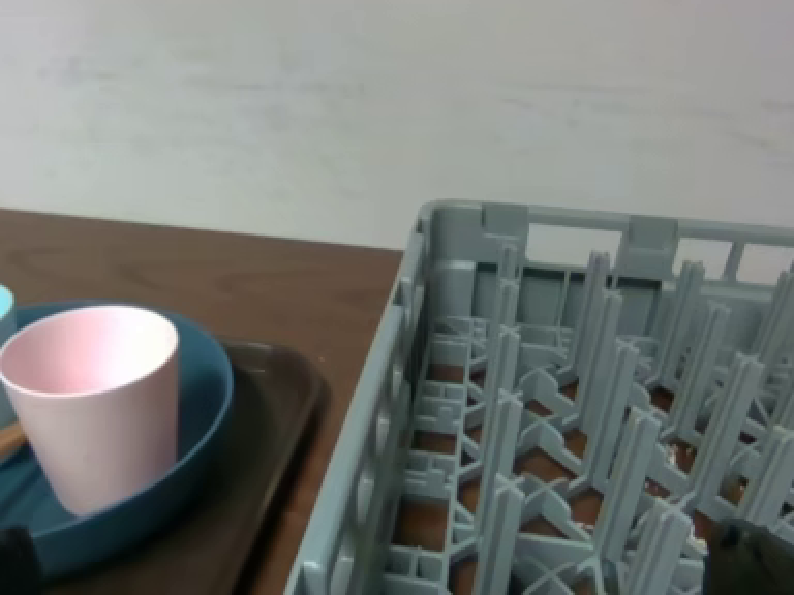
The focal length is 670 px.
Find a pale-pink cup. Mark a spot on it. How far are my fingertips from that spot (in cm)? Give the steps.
Where the fingertips would meet: at (356, 582), depth ≈ 9.5 cm
Pale-pink cup: at (89, 362), depth ≈ 32.4 cm
Ahead = object depth - fingertip depth = 32.4 - 9.5 = 22.9 cm
Right of the fingertips ≈ -13.0 cm
Down from the fingertips ≈ -2.2 cm
Distance = √(ahead² + right² + down²) = √(22.9² + (-13.0)² + (-2.2)²) = 26.4 cm
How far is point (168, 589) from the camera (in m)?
0.294
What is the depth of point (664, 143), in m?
0.535
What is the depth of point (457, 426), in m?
0.386
